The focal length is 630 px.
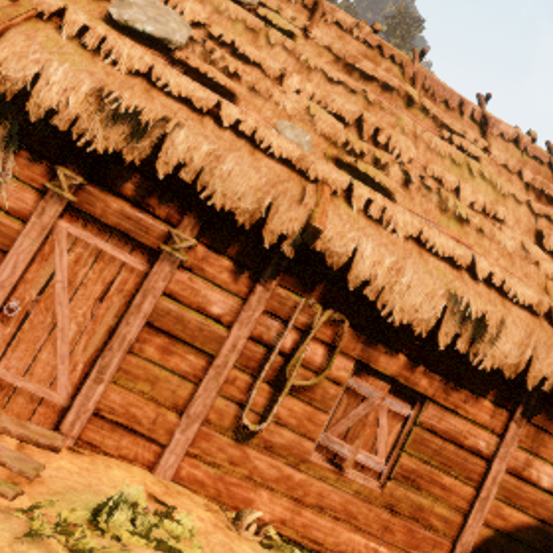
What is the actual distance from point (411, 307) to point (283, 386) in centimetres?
185

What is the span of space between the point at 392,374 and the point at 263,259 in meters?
2.24

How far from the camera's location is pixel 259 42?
30.9 ft

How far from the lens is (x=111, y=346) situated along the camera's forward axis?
7519mm

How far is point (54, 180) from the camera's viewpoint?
7285 millimetres

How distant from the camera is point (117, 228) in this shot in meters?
7.52

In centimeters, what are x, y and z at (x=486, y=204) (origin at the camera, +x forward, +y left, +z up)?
(986, -343, 119)

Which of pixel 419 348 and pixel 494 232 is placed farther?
pixel 494 232

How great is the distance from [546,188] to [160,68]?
775 centimetres

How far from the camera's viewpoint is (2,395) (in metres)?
7.53

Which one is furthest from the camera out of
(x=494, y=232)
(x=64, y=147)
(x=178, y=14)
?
(x=494, y=232)

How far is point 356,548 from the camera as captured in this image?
329 inches

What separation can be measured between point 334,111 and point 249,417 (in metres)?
4.50

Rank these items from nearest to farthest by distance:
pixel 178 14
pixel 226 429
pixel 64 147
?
pixel 64 147, pixel 226 429, pixel 178 14

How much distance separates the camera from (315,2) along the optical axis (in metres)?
11.4

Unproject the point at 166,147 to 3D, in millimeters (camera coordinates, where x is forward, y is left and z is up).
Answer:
(7204, 1211, 1503)

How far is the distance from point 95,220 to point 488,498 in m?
6.16

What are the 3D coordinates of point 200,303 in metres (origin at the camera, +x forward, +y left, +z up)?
(7.77, 0.86, -0.26)

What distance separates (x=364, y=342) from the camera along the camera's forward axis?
322 inches

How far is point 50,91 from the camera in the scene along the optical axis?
6.86 meters

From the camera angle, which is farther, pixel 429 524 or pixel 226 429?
pixel 429 524

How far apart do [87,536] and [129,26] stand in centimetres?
582
